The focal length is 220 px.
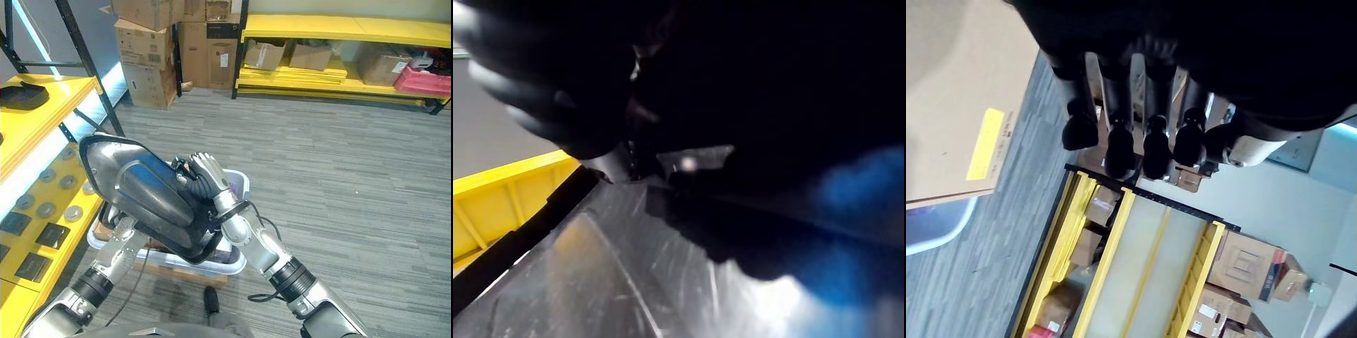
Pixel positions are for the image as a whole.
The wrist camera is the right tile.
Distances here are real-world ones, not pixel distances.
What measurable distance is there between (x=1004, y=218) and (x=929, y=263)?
356 mm

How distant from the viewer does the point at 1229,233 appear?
1.615 m

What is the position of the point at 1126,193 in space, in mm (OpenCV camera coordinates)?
(-71, 82, 1492)

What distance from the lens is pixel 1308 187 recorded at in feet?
6.052

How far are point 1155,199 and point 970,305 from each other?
1165 millimetres

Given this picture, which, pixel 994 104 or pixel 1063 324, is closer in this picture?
pixel 994 104

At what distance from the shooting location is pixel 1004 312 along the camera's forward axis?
1.471m

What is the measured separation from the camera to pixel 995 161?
353 mm

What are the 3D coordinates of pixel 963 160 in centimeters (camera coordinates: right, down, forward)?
(-23.2, -2.8, 29.2)

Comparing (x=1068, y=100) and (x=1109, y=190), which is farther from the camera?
(x=1109, y=190)

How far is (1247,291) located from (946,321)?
1785mm

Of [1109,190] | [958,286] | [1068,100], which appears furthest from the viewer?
[1109,190]

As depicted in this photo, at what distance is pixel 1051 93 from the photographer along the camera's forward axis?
3.660 ft

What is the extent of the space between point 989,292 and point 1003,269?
5.04 inches

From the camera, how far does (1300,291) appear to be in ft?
5.996

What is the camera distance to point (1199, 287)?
1510 millimetres

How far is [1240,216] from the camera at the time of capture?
1.880 m

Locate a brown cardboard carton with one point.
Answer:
(956, 92)
